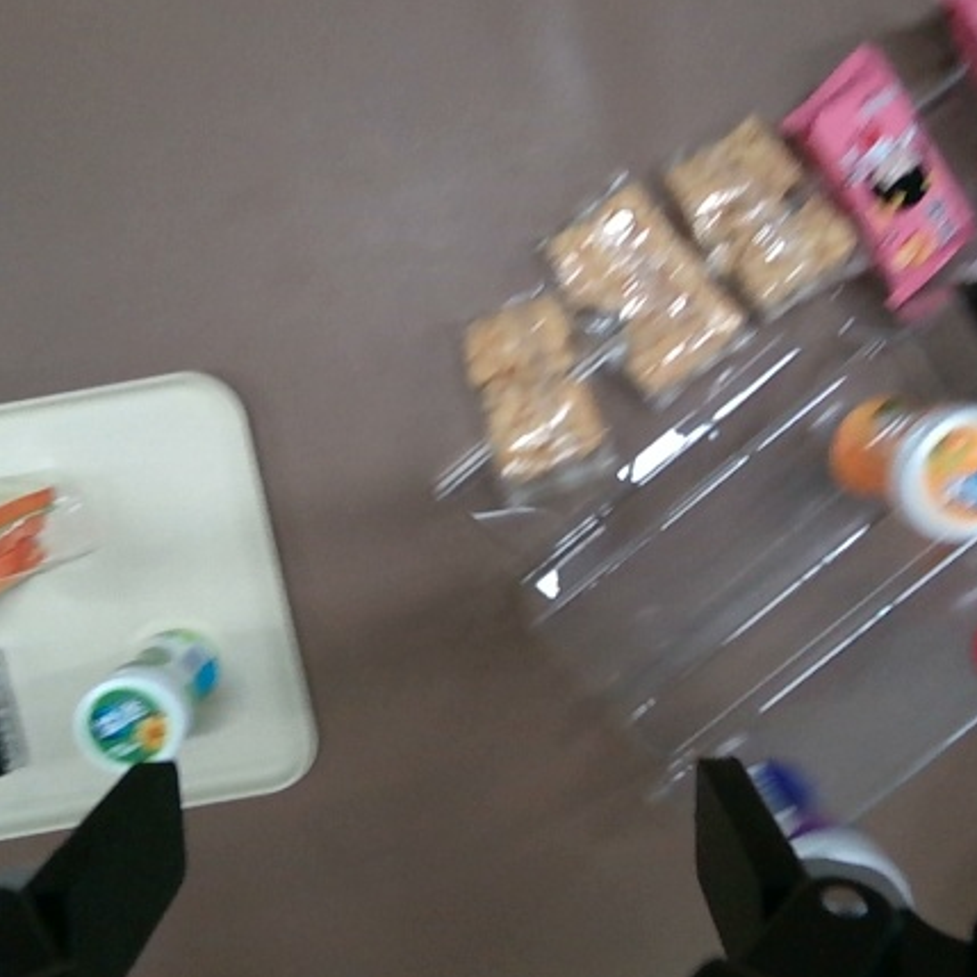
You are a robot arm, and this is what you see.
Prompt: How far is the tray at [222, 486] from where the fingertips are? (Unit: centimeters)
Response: 41.0 cm.

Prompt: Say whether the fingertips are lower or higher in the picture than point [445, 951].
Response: Higher.

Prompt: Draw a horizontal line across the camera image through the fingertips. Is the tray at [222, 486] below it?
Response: No.

